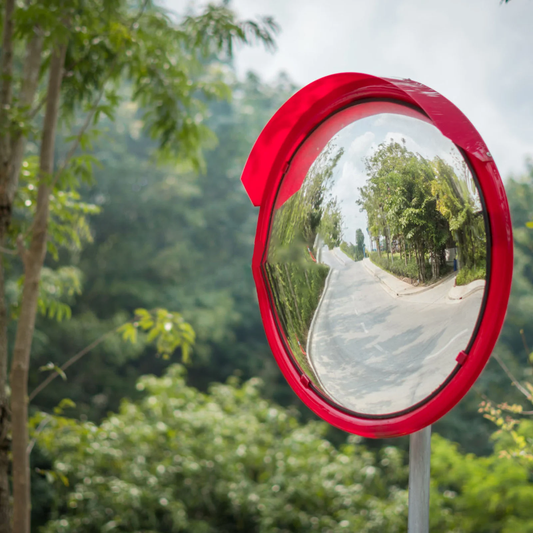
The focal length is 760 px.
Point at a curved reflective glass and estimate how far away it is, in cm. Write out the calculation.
Position in the image: (377, 258)
Opposite edges: (374, 413), (379, 102)
Apparent span = √((379 - 374)² + (413 - 102)²) = 311 px
True span ≈ 69.9 cm
Distance from the camera = focal length · true span / apparent span = 760 · 69.9 / 311 = 170.8 cm
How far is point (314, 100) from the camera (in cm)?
187.5
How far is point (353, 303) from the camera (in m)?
1.753
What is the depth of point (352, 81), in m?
1.779
